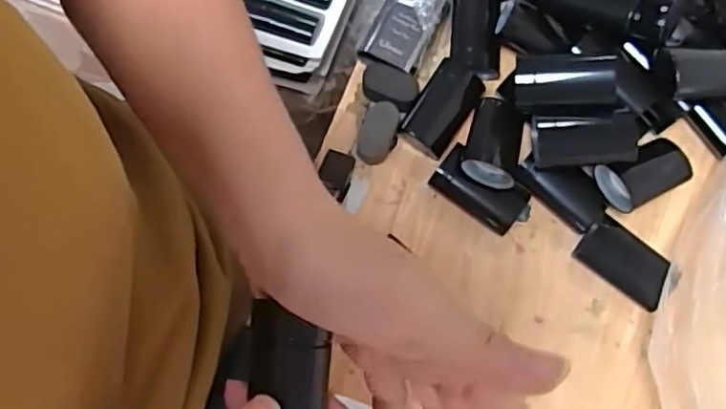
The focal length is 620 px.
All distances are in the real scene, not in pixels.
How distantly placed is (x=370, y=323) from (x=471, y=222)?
7.69 inches

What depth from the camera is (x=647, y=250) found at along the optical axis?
1.249 feet

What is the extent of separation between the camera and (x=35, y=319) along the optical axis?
199 millimetres

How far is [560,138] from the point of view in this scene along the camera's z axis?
0.38 meters

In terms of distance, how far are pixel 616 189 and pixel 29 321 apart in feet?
1.05

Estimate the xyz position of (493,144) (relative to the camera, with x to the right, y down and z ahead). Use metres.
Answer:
(0.083, -0.038, 0.398)

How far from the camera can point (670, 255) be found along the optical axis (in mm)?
382

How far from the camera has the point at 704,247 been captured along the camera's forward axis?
366mm

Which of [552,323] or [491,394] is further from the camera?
[552,323]

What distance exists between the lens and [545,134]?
0.38m

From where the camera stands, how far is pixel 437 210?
1.304 feet

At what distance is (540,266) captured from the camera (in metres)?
0.39

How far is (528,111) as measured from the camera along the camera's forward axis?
15.06 inches

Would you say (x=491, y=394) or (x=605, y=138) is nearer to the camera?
(x=491, y=394)

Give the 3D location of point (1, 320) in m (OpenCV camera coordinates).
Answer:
(-0.110, 0.035, 0.189)

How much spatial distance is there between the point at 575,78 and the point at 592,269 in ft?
0.39

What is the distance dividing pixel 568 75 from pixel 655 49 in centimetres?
5.8

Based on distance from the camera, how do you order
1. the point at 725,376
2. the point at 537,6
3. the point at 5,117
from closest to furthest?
the point at 5,117, the point at 725,376, the point at 537,6

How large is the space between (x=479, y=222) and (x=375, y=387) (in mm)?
144

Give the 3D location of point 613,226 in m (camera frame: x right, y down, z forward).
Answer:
(0.156, 0.013, 0.386)

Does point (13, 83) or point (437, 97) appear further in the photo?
point (437, 97)

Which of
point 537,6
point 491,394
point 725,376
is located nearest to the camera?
point 491,394

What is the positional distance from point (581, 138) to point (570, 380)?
147 millimetres
